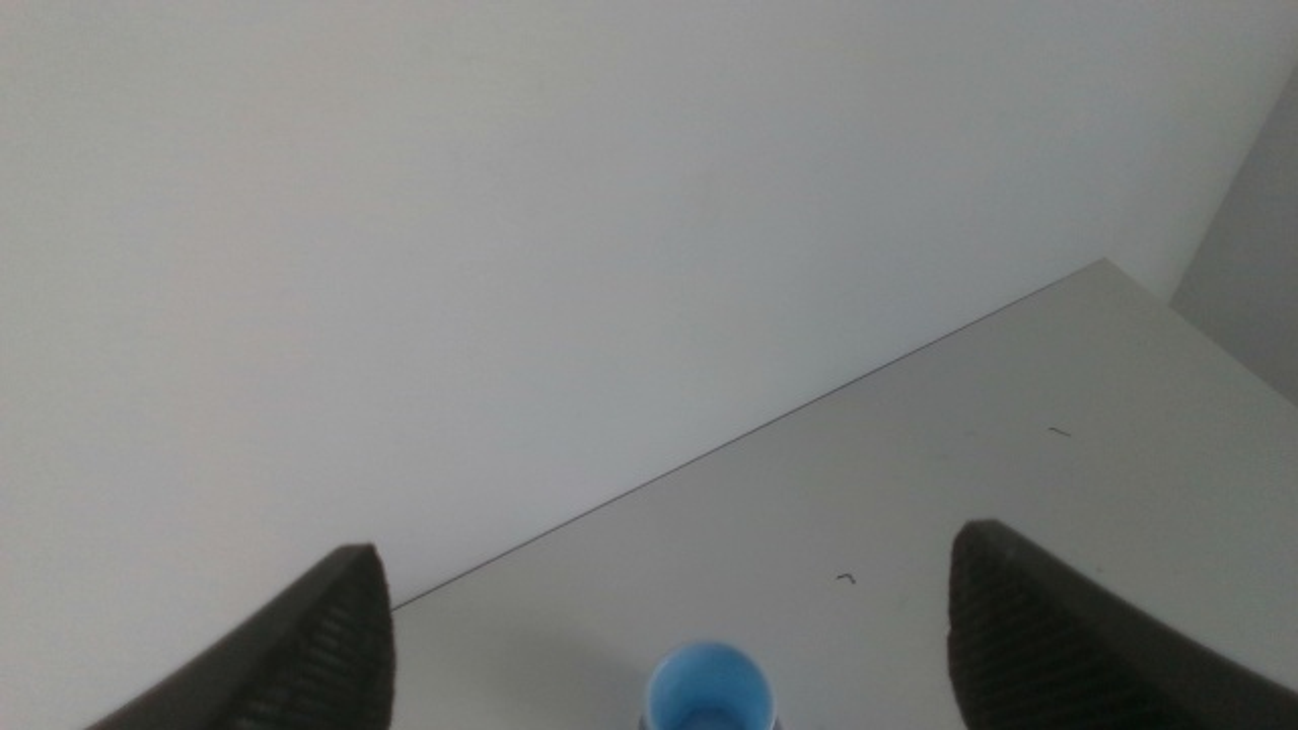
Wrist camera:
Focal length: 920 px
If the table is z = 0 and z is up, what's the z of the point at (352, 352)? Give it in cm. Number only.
25.6
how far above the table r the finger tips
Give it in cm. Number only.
47.5
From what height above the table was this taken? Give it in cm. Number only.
58.5
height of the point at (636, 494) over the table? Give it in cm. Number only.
0.0
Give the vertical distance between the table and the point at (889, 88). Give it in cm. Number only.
28.4
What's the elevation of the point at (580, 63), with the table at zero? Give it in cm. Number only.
36.6
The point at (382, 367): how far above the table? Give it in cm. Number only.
23.7
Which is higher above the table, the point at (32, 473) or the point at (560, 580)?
point at (32, 473)
